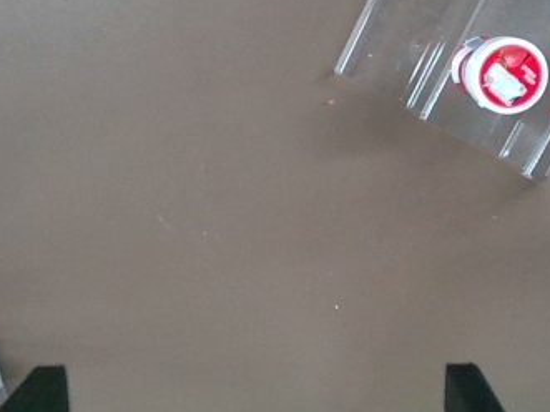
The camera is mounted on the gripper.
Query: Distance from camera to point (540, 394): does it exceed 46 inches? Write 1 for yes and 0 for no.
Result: 0
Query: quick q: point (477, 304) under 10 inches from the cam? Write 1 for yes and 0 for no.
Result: 0
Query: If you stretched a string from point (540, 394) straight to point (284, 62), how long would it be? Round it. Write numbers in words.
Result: Eighteen inches
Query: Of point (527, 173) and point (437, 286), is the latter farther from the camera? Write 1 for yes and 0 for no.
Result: 1
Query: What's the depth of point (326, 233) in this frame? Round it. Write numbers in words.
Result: Twenty-six inches
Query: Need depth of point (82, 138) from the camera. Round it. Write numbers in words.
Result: Twenty-five inches
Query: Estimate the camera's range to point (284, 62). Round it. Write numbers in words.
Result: Twenty-four inches
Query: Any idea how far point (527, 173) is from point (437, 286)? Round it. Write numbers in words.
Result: Six inches
